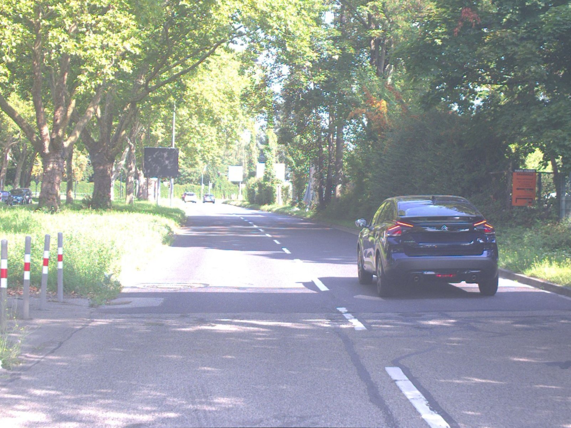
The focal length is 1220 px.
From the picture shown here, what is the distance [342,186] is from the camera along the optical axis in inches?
2666

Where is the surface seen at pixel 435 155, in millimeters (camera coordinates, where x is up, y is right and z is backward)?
(1683, 4335, -35446)

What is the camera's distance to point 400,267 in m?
17.4

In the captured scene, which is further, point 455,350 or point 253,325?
point 253,325

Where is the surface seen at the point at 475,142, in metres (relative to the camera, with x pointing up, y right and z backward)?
(1.91, 5.15, -33.23)

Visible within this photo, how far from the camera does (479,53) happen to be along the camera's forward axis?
28.6m

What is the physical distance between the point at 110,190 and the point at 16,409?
2011 inches

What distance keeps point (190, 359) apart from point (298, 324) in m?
3.20

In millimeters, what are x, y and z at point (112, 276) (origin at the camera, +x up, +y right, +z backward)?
(-969, -2685, -18966)

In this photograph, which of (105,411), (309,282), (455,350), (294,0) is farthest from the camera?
(294,0)

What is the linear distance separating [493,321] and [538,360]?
3.42m

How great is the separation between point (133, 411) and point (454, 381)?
2788 millimetres

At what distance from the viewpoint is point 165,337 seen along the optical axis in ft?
42.4

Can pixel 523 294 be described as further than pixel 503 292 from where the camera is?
Yes

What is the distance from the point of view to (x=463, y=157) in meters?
32.3

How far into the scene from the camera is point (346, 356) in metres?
11.5

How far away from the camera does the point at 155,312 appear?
1603 centimetres

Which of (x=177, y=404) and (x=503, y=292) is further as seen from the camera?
(x=503, y=292)

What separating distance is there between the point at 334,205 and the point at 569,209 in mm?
40681

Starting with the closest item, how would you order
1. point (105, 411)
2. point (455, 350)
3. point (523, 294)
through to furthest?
point (105, 411), point (455, 350), point (523, 294)

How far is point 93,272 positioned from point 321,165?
1946 inches

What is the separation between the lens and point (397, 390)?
376 inches

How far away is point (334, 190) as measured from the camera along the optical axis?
68.5 meters
